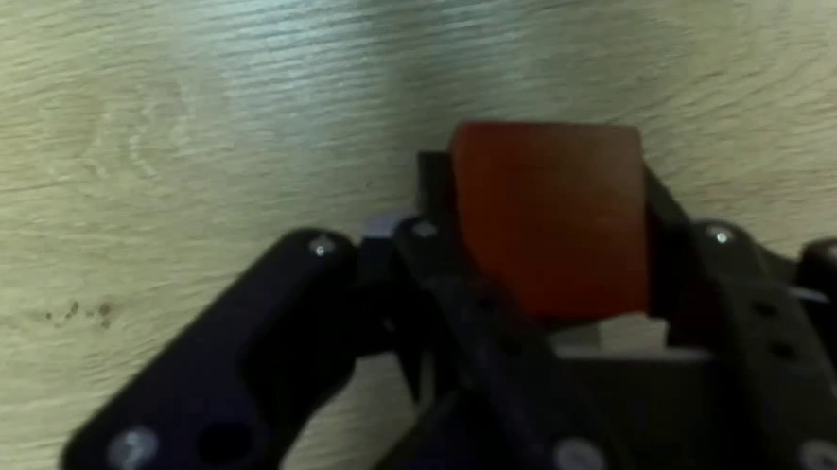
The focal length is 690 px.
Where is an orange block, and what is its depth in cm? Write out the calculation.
Pixel: (554, 217)
Edge pixels: (546, 123), (555, 324)
Span in pixels = √((555 - 546)² + (324 - 123)²) = 201 px
Real span ≈ 4.2 cm
Depth = focal length × real span / span in pixels = 690 × 4.2 / 201 = 14.4 cm
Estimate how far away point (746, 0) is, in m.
0.253
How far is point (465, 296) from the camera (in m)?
0.102
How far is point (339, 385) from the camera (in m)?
0.124
